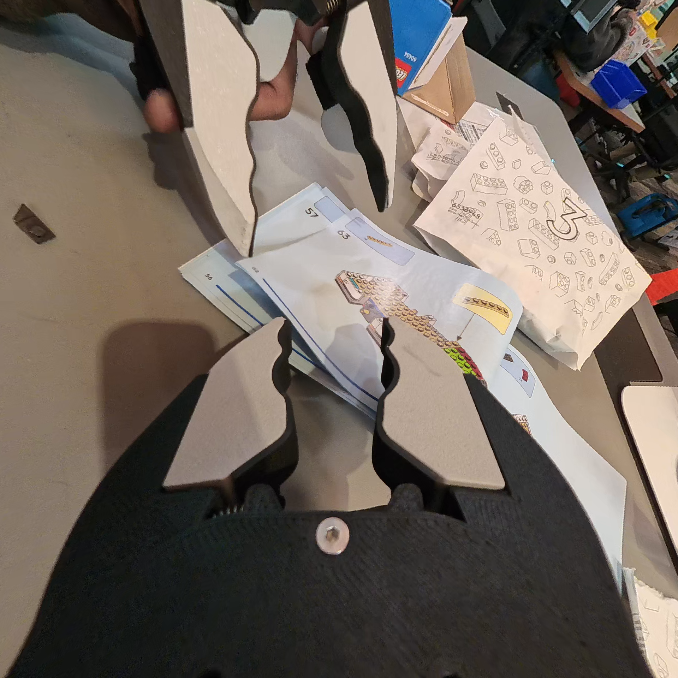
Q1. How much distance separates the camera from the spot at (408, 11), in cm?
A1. 24.8 cm

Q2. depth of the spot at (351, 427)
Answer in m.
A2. 0.167 m

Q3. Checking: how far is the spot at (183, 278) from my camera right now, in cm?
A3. 15.7 cm

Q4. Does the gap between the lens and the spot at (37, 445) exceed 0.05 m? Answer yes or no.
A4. Yes

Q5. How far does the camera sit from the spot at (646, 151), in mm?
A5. 2693 mm

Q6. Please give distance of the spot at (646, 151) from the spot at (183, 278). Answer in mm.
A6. 4296 mm

